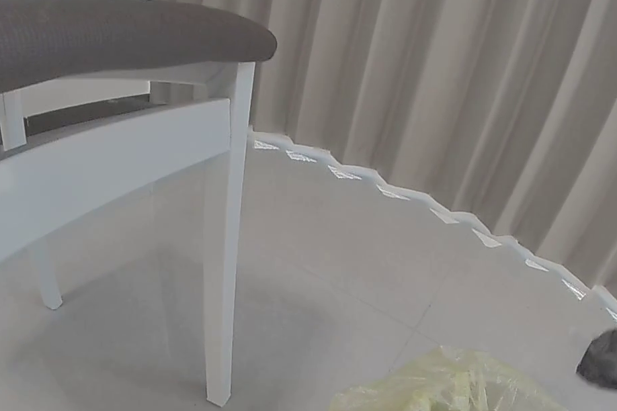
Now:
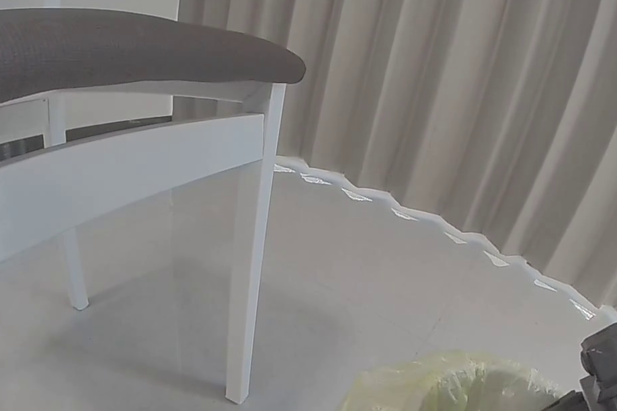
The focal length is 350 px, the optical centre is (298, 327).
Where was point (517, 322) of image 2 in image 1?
[509, 306]
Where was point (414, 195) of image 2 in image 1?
[400, 173]
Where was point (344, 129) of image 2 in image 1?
[328, 105]
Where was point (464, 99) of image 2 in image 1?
[452, 74]
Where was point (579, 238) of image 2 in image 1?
[571, 218]
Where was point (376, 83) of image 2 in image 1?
[360, 58]
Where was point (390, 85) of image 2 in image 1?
[375, 60]
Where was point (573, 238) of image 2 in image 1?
[565, 218]
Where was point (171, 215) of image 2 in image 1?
[148, 202]
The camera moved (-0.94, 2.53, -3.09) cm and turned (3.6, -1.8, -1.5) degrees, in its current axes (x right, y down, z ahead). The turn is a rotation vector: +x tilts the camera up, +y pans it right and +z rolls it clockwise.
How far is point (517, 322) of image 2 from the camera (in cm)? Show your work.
Same point in image 1: (509, 306)
Lens distortion: too large to triangulate
Estimated depth ≈ 86.3 cm
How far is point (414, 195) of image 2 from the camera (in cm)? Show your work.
Same point in image 1: (400, 173)
Lens distortion: too large to triangulate
Estimated depth ≈ 127.1 cm
